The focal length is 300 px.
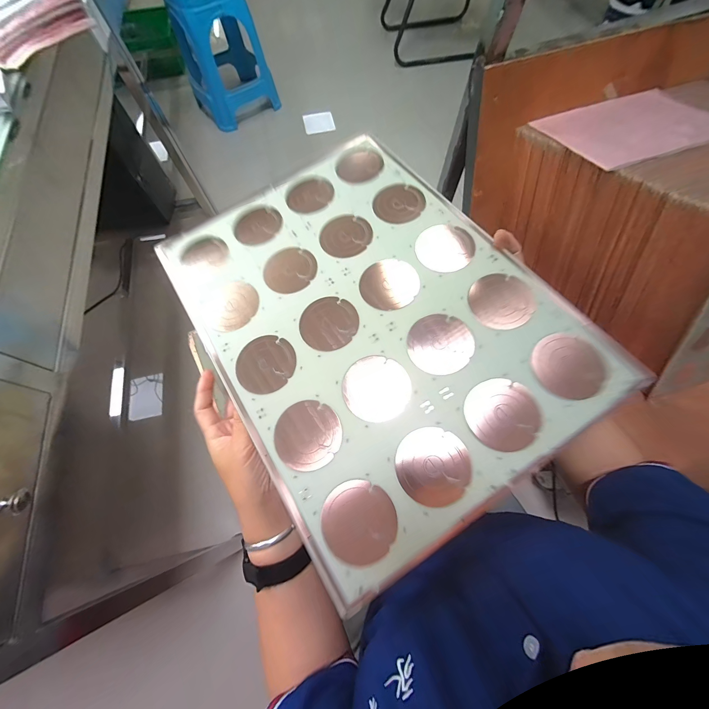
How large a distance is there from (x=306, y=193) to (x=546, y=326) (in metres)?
0.33

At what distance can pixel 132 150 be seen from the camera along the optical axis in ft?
3.04

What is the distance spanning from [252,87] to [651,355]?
1827 mm

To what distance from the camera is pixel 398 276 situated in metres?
0.34

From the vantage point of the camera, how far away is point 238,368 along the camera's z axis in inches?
12.70

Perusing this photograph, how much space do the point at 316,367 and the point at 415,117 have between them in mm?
1887

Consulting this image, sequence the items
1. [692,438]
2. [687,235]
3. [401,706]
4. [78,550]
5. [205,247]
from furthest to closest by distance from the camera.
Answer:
[78,550], [692,438], [687,235], [205,247], [401,706]

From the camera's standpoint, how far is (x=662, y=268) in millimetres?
490

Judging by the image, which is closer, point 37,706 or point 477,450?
point 477,450

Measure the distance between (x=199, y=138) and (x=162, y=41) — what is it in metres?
0.40

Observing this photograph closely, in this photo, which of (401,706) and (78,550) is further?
(78,550)

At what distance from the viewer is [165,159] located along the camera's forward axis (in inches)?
42.81

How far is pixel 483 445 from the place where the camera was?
268mm

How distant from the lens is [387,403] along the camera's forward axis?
292 millimetres

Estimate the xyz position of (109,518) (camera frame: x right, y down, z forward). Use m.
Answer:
(-0.609, 0.408, 0.754)

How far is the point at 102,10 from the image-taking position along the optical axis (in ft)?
2.24

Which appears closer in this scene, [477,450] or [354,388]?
[477,450]

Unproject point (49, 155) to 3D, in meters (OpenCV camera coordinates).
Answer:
(-0.456, -0.297, 0.453)

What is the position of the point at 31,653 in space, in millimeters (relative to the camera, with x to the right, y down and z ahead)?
(-318, 294, 297)

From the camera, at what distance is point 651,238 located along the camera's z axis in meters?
0.49

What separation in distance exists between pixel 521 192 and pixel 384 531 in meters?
0.73

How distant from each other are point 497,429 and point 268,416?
216 mm

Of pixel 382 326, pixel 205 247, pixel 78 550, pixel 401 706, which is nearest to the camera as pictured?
pixel 401 706
